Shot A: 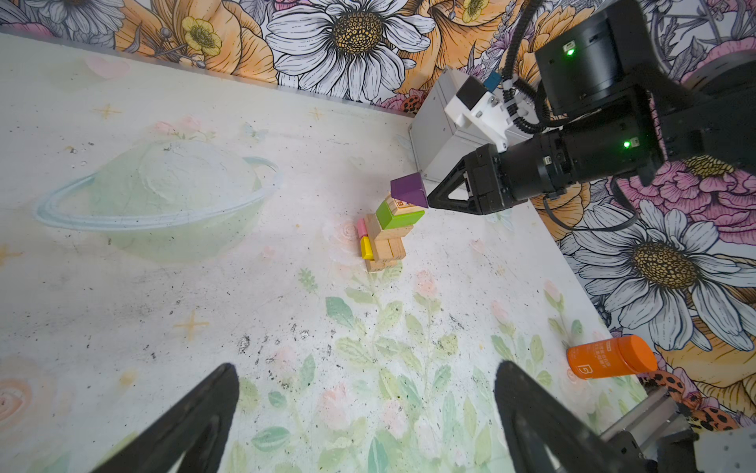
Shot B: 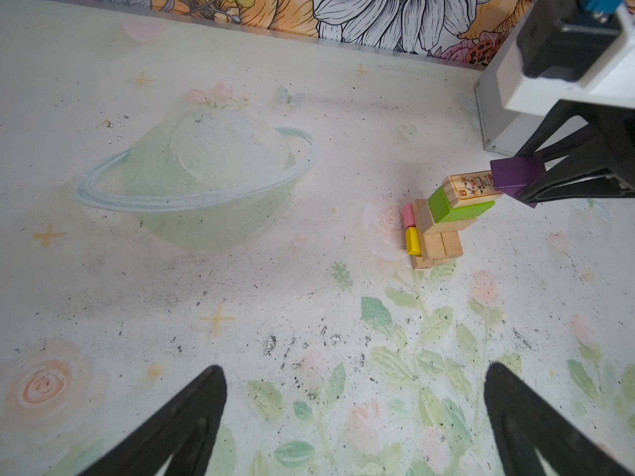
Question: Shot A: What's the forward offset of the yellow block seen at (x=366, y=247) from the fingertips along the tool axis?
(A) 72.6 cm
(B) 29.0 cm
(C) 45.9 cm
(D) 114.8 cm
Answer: B

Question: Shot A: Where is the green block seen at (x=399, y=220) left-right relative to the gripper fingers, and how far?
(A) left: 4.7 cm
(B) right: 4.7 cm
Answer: B

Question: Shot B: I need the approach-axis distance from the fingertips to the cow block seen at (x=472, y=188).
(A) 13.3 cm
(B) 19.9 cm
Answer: B

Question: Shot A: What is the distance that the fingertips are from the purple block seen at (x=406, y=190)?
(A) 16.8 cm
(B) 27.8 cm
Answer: B

